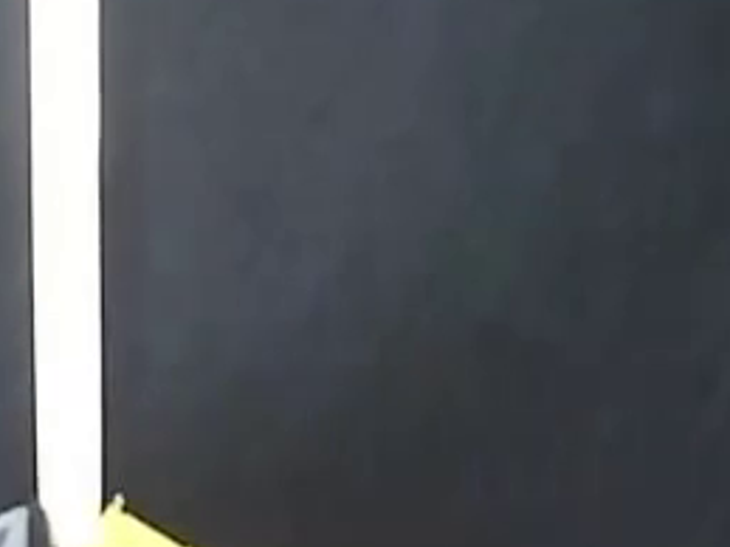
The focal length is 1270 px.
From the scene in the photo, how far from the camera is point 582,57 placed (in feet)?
0.487

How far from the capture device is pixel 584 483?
5.96 inches

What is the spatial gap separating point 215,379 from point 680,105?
6.1 cm

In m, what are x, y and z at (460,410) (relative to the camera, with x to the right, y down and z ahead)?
(0.011, 0.015, 0.146)

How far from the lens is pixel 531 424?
0.149m

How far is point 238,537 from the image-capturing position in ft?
0.457

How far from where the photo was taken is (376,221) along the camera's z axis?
141 mm

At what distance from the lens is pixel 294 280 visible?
0.455 feet

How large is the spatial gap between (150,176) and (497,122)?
0.127 ft

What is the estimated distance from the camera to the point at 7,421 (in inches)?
5.20

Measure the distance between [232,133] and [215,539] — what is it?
0.148 ft

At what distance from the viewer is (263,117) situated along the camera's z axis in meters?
0.137

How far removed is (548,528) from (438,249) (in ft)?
0.115

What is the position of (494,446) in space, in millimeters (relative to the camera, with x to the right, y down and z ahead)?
(14, 20, 148)

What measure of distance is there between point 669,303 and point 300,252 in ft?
0.143

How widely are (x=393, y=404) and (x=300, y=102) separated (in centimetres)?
3.5

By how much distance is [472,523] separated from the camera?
14.8cm

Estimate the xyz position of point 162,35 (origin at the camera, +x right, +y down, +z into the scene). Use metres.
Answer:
(-0.021, -0.025, 0.132)
